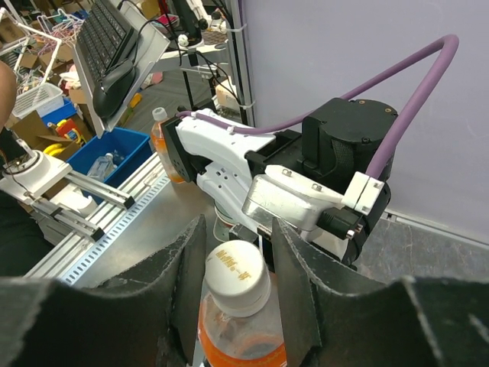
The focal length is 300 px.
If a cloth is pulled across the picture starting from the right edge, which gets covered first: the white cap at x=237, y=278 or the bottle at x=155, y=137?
the white cap

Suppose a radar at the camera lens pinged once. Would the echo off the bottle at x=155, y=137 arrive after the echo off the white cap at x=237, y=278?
yes

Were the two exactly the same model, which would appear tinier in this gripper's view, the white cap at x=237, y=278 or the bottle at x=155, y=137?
the bottle

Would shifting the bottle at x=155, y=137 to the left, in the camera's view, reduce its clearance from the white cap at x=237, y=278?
no

